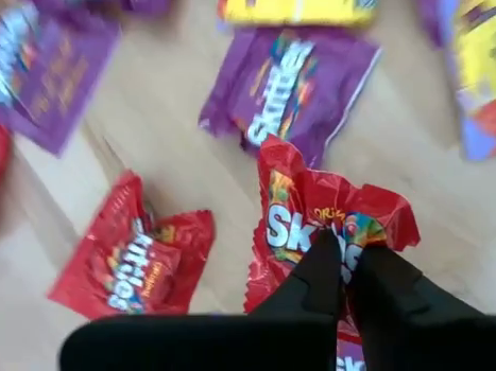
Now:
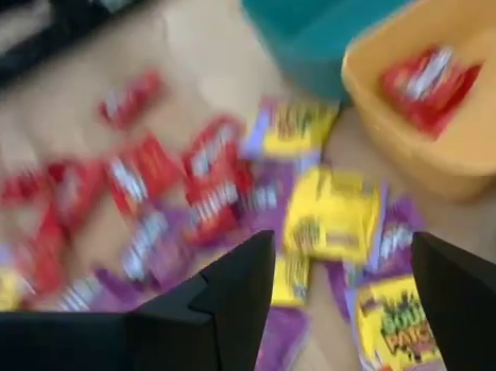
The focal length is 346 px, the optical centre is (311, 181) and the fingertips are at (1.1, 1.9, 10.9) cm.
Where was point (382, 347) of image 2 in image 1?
[493, 72]
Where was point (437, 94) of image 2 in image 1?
out of view
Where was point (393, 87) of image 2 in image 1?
out of view
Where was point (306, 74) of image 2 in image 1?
out of view
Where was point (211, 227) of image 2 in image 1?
out of view
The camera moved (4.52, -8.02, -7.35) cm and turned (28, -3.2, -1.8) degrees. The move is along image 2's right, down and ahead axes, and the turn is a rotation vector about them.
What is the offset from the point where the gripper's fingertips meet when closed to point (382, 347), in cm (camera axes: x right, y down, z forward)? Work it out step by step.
Match in image 1: (493, 72)
Lens distortion: small
Corrected for the turn = (493, 72) rotated by (-28, 3.2, 1.8) degrees = (514, 251)
Disparity in x = 514 - 382 = 132 px
Pixels from centre = 514 - 311 = 203 px
Depth = (focal length · move right - pixels from centre · move ahead) / disparity = (346 · 4.52 - 203 · (-7.35)) / 132 = (1563.92 - (-1492.05)) / 132 = 3055.97 / 132 = 23.2 cm
Right of the camera = (x - centre x) · depth / focal length = (382 - 311) · 23.2 / 346 = 4.8 cm
Down from the camera = (y - centre y) · depth / focal length = (347 - 181) · 23.2 / 346 = 11.1 cm
Offset = (right, down, depth) - fingertips = (4.8, 11.1, 23.2) - (1.1, 1.9, 10.9) = (3.7, 9.2, 12.3) cm
Is that point where the fingertips would close? no
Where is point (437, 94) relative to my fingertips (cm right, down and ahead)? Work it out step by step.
Match in image 1: out of view, so can't triangulate
Depth ≈ 29.5 cm
Right of the camera = (x - centre x) · depth / focal length = (437 - 311) · 29.5 / 346 = 10.7 cm
Down from the camera = (y - centre y) · depth / focal length = (94 - 181) · 29.5 / 346 = -7.4 cm
Offset = (right, down, depth) - fingertips = (10.7, -7.4, 29.5) - (1.1, 1.9, 10.9) = (9.6, -9.3, 18.6) cm
Is that point where the fingertips would close? no
